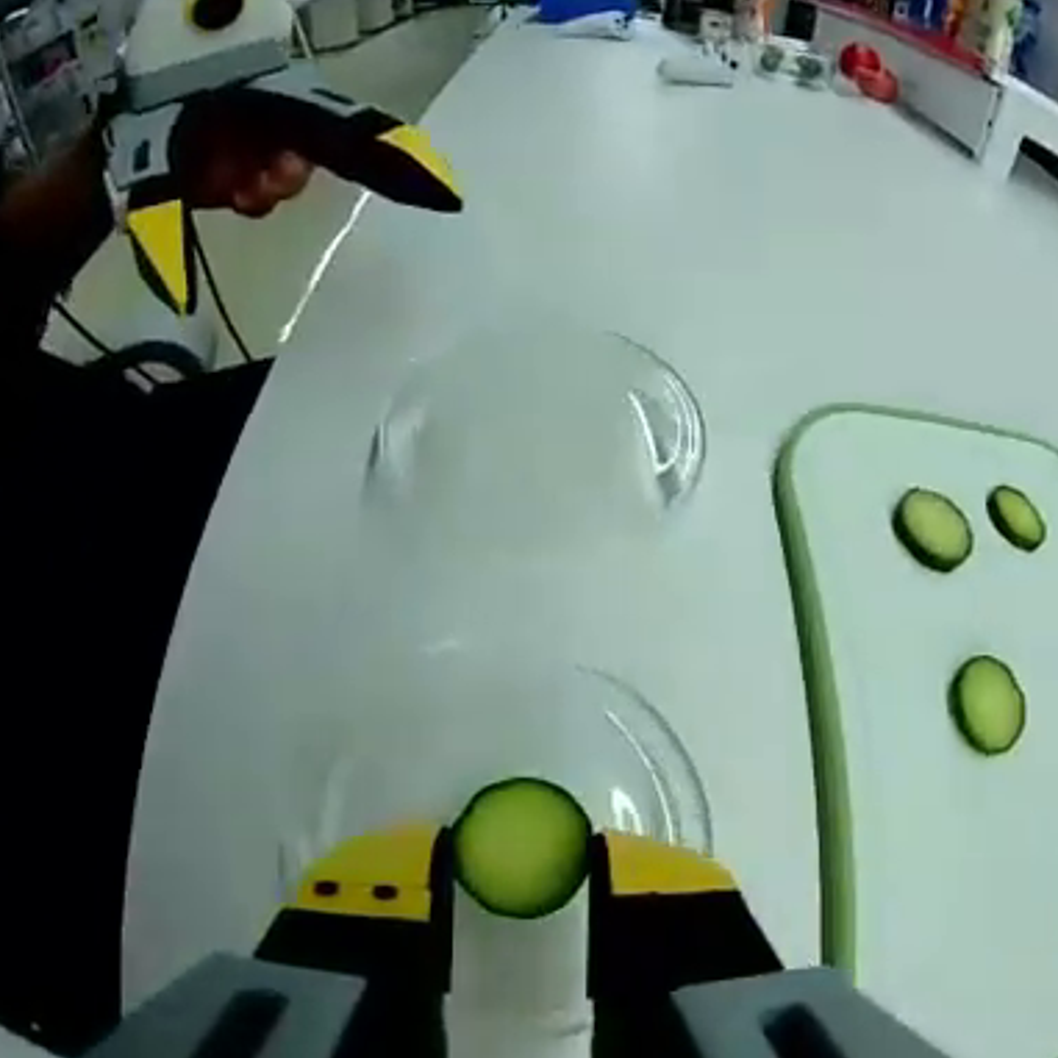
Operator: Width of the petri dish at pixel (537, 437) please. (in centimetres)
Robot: Somewhere near 12.0 centimetres.
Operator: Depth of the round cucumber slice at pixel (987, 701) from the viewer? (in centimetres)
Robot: Approximately 13.9 centimetres.
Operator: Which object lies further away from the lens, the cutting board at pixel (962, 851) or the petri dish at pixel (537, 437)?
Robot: The petri dish is deeper.
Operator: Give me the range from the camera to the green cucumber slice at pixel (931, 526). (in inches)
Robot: It's 6.8 inches away.
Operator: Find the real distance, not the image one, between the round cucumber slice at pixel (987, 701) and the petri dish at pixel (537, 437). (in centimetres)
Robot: My estimate is 17.9 centimetres.
